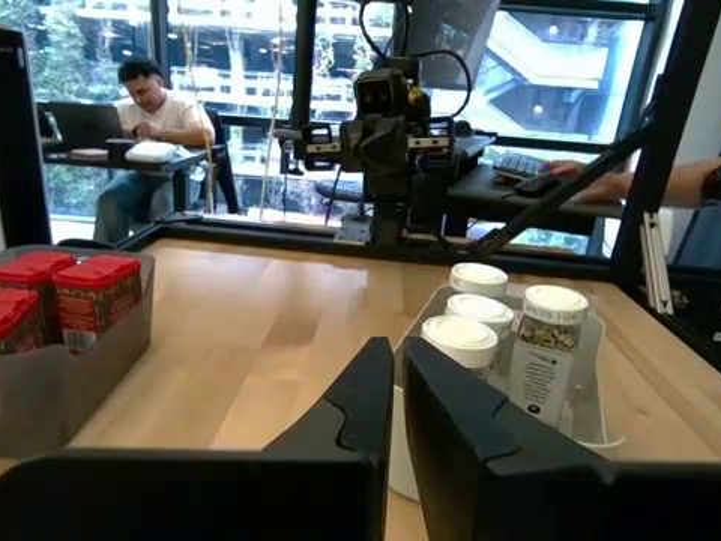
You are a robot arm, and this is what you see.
Q1. How much deeper does the spot at pixel (x=199, y=26) sit in the image than the spot at pixel (x=380, y=266) in inches? Number only.
A1. 88.4

Q2. Which one is less deep in the scene, the spot at pixel (x=613, y=429) or the spot at pixel (x=382, y=441)?
A2. spot at pixel (x=382, y=441)

Q3. Camera-wise, the spot at pixel (x=536, y=117) or the spot at pixel (x=280, y=232), which is closer?
A3. spot at pixel (x=280, y=232)

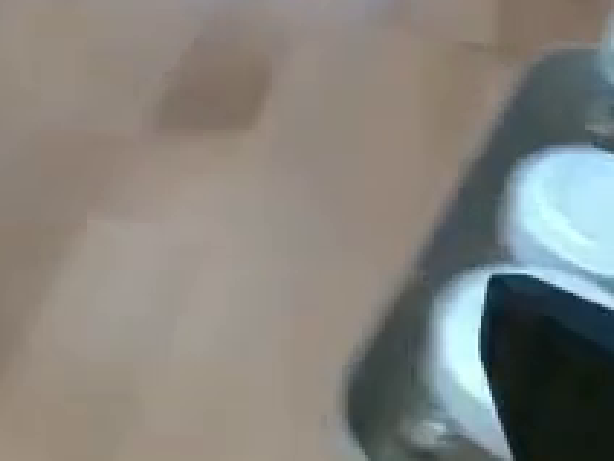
Q4. How much deeper does the spot at pixel (x=470, y=134) sit in the image than the spot at pixel (x=73, y=302) in inches? Number only.
A4. 3.7

Q5. Which one is less deep in the scene, the spot at pixel (x=137, y=410) or the spot at pixel (x=149, y=155)?
A5. spot at pixel (x=137, y=410)

Q6. Camera-wise, the spot at pixel (x=131, y=44) or the spot at pixel (x=493, y=418), which is closer?
A6. spot at pixel (x=493, y=418)

